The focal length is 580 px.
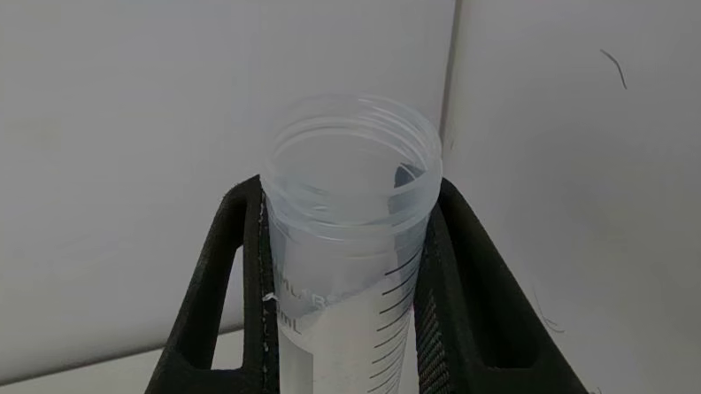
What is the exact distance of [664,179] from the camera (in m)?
0.213

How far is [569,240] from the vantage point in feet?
0.901

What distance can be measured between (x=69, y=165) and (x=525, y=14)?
0.243 m

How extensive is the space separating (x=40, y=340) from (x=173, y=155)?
181 mm

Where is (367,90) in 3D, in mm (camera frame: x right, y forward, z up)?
(9, 337, 61)

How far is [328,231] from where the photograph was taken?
0.135m

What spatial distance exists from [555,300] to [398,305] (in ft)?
0.558

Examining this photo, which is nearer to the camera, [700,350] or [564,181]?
[700,350]

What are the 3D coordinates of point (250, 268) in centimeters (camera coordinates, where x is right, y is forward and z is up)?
(-2.3, 13.2, -1.7)

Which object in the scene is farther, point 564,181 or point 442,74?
point 442,74

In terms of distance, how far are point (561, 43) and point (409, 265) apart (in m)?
0.147

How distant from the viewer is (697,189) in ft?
0.654

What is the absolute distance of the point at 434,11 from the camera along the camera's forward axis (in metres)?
0.319

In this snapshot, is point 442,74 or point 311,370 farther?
point 442,74

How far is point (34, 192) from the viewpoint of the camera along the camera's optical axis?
30.6 centimetres

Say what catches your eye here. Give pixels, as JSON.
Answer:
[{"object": "empty clear test tube", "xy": [346, 281]}]

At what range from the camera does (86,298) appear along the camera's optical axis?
0.370m

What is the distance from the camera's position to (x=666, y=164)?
210mm
